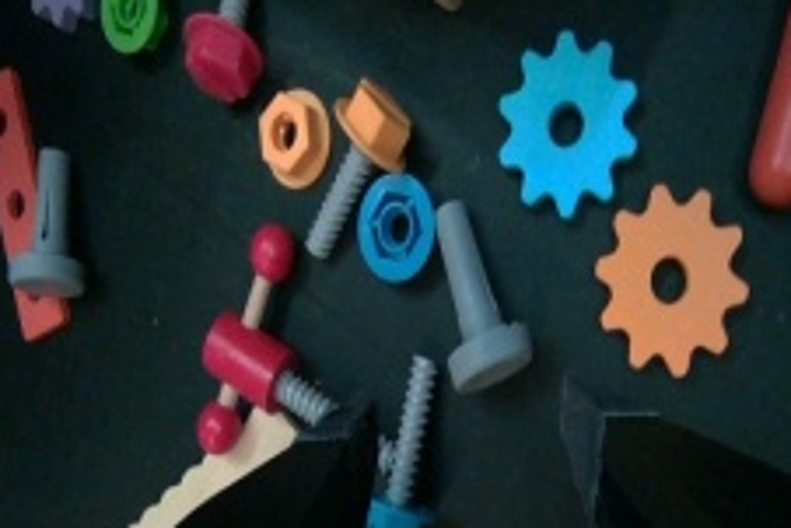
Q1. If the red screw located at column 246, row 354 tows the blue washer located at column 400, row 232 behind it, which way is the pair heading in the image, right or left?
[A] left [B] right
A1. A

Q2. Horizontally speaking, is the blue washer located at column 400, row 232 between the red screw located at column 246, row 354 and the left edge of the image?
[A] no [B] yes
A2. A

